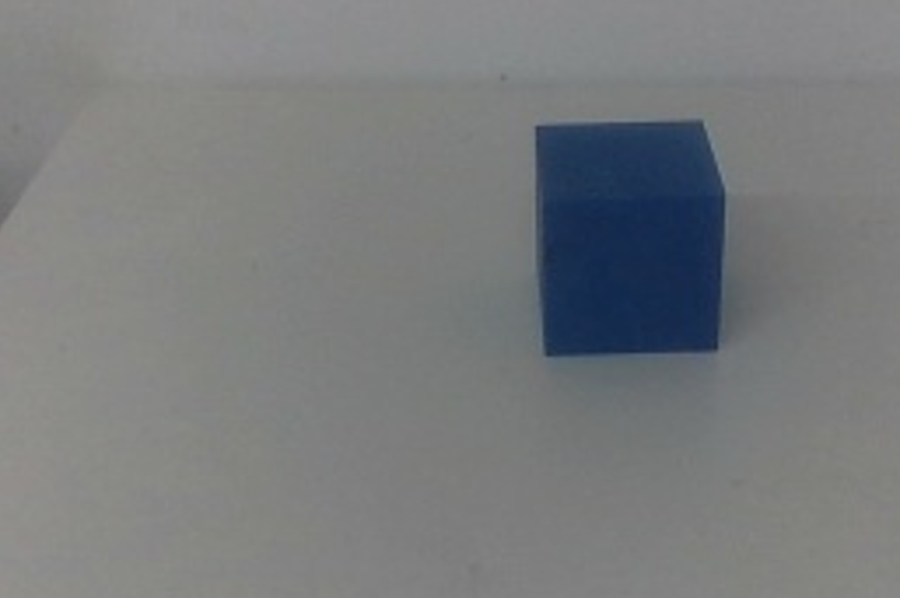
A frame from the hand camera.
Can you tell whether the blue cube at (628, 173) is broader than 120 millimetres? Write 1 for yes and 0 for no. 0
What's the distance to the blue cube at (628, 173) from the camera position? The blue cube at (628, 173) appears at a camera distance of 17.2 inches.
